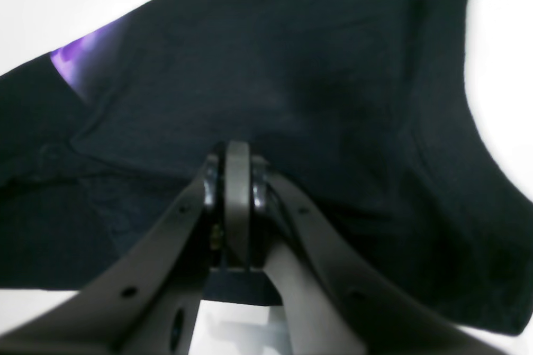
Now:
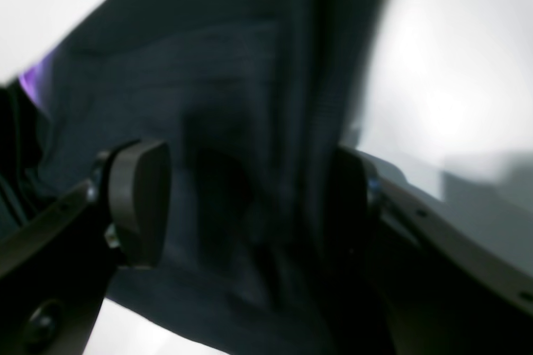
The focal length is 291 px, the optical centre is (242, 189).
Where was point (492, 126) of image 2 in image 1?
[506, 76]
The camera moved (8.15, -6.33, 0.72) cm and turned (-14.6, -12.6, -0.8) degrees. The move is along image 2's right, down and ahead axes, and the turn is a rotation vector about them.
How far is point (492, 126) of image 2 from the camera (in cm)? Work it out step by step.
Same point in image 1: (506, 76)
Lens distortion: small
Corrected for the turn = (506, 76) rotated by (14.6, 12.6, 0.8) degrees = (732, -73)
Disparity in x = 732 - 492 = 240 px
Pixels from centre = 732 - 242 = 490 px
Depth = (focal length × move right - pixels from centre × move ahead) / disparity = (291 × 8.15 - 490 × 0.72) / 240 = (2371.65 - 352.8) / 240 = 2018.85 / 240 = 8.4 cm
